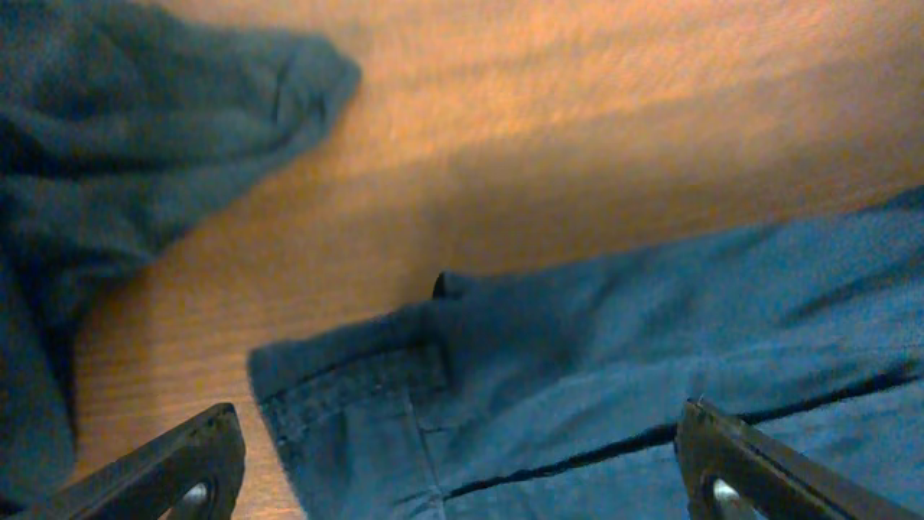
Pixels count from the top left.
1. Determine if the end effector, advanced 13 centimeters along its pointing direction, would still be short of the cloth near (482,405). Reply YES or NO.
NO
2. In the left-right direction, how far is the cloth near (482,405) from the fingers? Report lengths in cm.
right by 0.9
